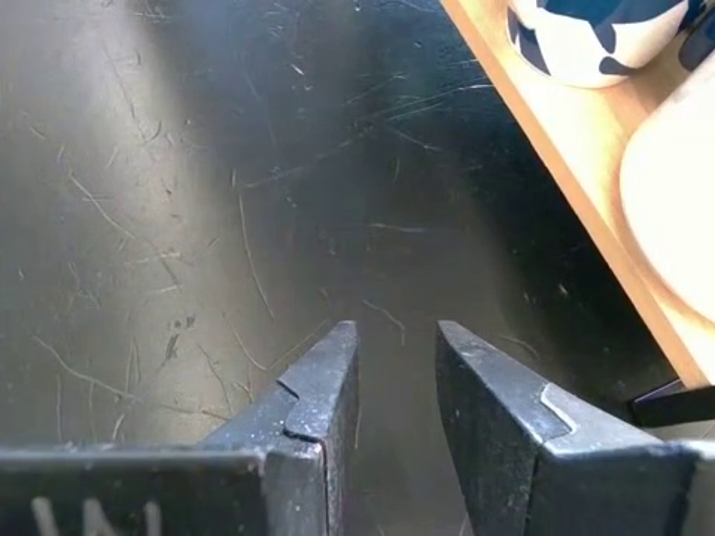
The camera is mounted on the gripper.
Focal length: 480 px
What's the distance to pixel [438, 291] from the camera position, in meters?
0.213
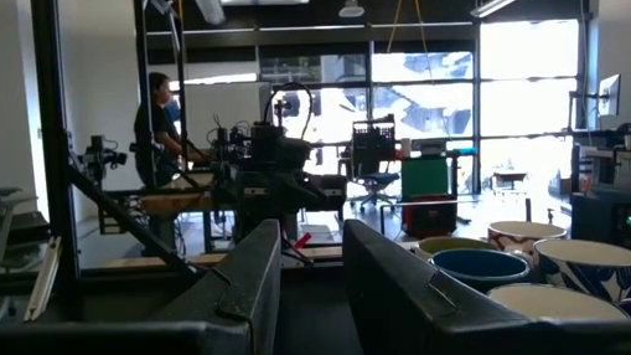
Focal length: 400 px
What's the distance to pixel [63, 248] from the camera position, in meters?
0.685
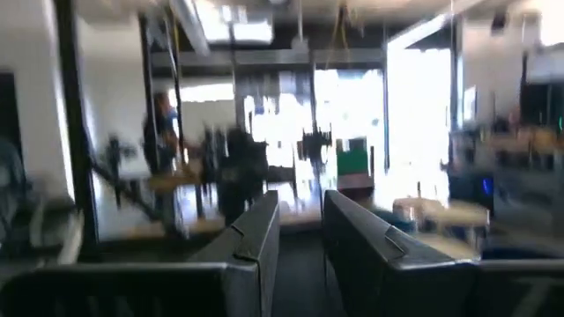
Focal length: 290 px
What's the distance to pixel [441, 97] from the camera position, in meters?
2.832
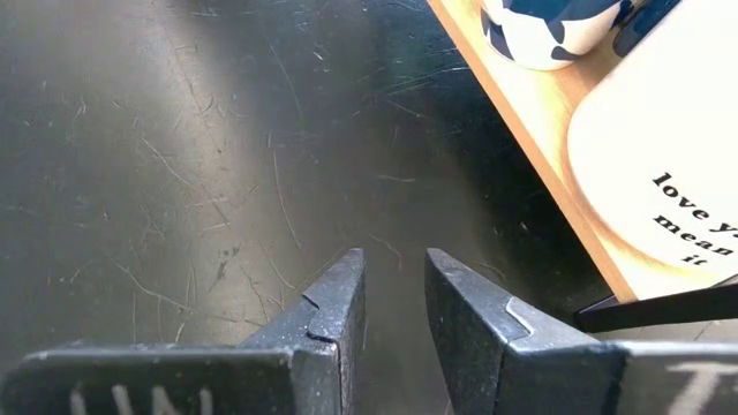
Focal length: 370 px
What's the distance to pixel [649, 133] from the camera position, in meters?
0.131
